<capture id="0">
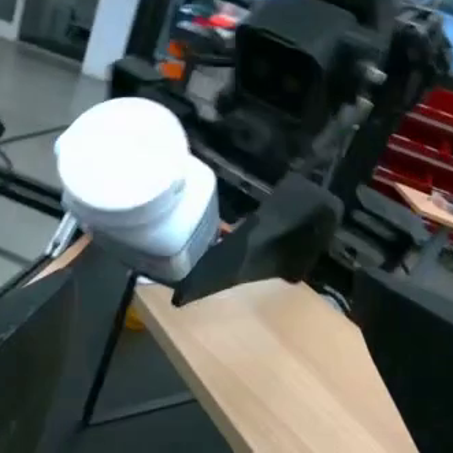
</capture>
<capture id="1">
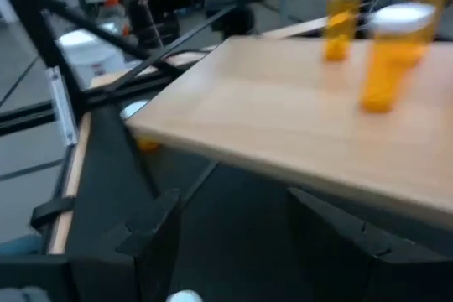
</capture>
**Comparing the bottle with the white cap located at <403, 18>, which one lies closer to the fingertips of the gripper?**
white cap

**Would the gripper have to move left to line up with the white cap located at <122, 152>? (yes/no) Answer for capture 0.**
yes

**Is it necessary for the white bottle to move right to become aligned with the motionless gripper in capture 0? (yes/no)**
yes

